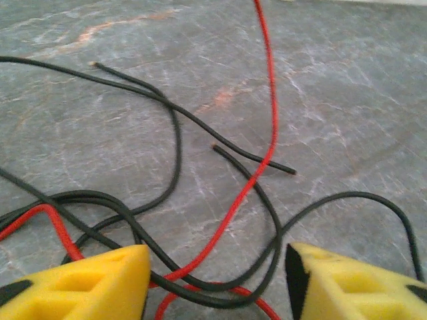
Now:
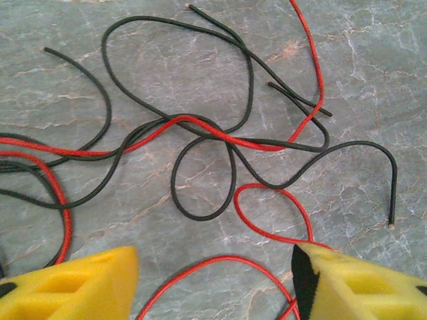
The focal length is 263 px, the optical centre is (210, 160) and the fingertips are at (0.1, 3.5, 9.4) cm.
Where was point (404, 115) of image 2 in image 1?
[383, 154]
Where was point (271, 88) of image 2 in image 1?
[205, 142]
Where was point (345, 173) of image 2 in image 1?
[332, 243]
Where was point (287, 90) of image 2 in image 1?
[226, 145]
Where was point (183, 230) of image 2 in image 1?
out of view
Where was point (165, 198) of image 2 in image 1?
out of view
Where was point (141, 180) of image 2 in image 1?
out of view
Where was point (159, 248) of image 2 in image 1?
out of view
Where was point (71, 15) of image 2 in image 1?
out of view
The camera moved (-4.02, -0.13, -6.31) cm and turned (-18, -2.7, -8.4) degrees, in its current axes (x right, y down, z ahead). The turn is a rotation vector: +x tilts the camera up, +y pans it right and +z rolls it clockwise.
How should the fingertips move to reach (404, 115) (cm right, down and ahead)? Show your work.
Same point in image 1: (383, 154)
Lens distortion: small
Without the rotation = (383, 154) rotated by (18, 2.7, 8.4) degrees = (415, 96)
Disparity in y = 96 - 115 = -19 px
Pixels from centre = 96 - 160 = -64 px
Depth = (focal length * move down - pixels from centre * move ahead) / disparity = (263 * (-0.13) - (-64) * (-6.31)) / (-19) = (-34.19 - 403.84) / (-19) = -438.03 / (-19) = 23.1 cm
Right of the camera: about 17.3 cm
Down from the camera: about -4.0 cm
From the fingertips = (right, down, depth) - fingertips = (17.3, -4.0, 23.1) - (0.1, 3.5, 9.4) = (17.2, -7.5, 13.7) cm
Is that point where the fingertips would close? no
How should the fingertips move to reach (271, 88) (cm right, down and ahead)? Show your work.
Same point in image 1: (205, 142)
Lens distortion: small
Without the rotation = (205, 142) rotated by (18, 2.7, 8.4) degrees = (227, 55)
Disparity in x = 227 - 271 = -44 px
Pixels from centre = 227 - 210 = 17 px
Depth = (focal length * move right - pixels from centre * move ahead) / disparity = (263 * (-4.02) - 17 * (-6.31)) / (-44) = (-1057.26 - (-107.27)) / (-44) = -949.99 / (-44) = 21.6 cm
Right of the camera = (x - centre x) * depth / focal length = (271 - 210) * 21.6 / 263 = 5.0 cm
Down from the camera = (y - centre y) * depth / focal length = (88 - 160) * 21.6 / 263 = -5.9 cm
From the fingertips = (right, down, depth) - fingertips = (5.0, -5.9, 21.6) - (0.1, 3.5, 9.4) = (4.9, -9.4, 12.2) cm
Is that point where the fingertips would close? no
